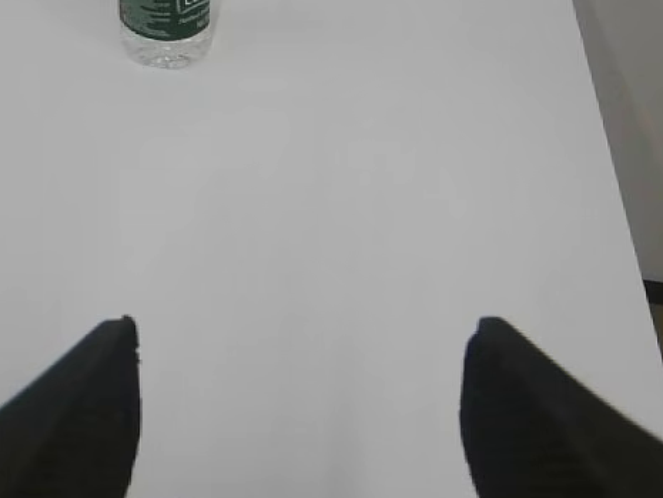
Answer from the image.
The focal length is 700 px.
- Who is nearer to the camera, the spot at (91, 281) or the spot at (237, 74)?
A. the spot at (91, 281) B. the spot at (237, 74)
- A
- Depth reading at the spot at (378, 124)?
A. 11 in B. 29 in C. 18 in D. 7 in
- C
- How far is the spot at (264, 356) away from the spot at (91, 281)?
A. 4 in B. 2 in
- A
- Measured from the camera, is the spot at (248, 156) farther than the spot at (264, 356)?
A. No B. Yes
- B
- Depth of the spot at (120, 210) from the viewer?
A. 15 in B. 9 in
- A
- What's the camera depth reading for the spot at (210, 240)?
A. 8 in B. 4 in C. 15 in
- C
